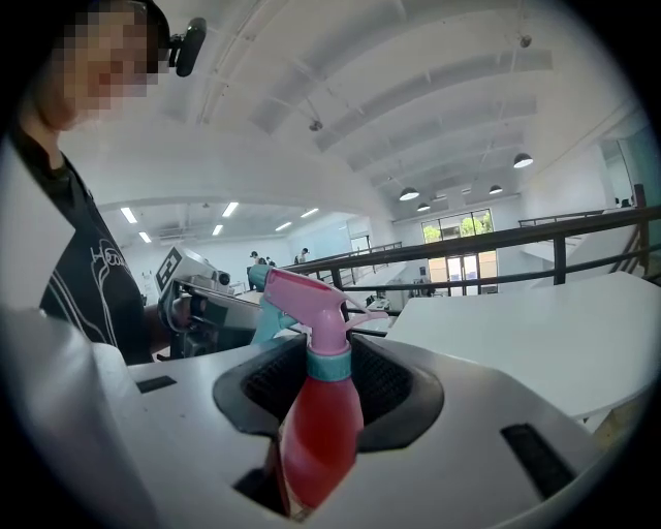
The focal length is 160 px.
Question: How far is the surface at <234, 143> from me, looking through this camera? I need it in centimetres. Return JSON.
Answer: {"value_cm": 230.2}

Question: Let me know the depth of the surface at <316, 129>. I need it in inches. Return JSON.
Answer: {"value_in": 78.0}

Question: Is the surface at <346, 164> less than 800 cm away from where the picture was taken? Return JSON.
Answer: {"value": true}

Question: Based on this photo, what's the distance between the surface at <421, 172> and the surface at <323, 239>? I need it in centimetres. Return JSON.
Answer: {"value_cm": 494.8}

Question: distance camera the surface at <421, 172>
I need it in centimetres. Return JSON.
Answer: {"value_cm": 501.4}

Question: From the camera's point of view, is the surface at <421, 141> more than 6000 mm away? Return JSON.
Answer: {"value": false}

